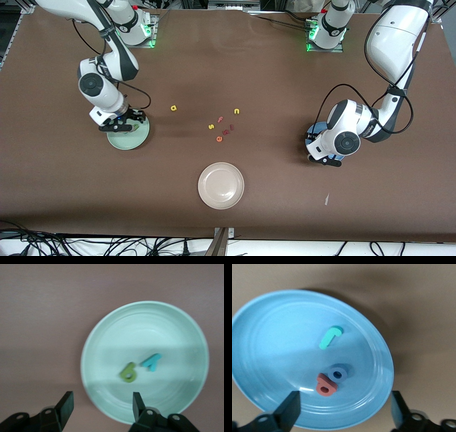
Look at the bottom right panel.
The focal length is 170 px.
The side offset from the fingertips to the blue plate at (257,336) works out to 10.7 cm left.
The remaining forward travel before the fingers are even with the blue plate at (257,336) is 3.5 cm.
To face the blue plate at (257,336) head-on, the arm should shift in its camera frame up.
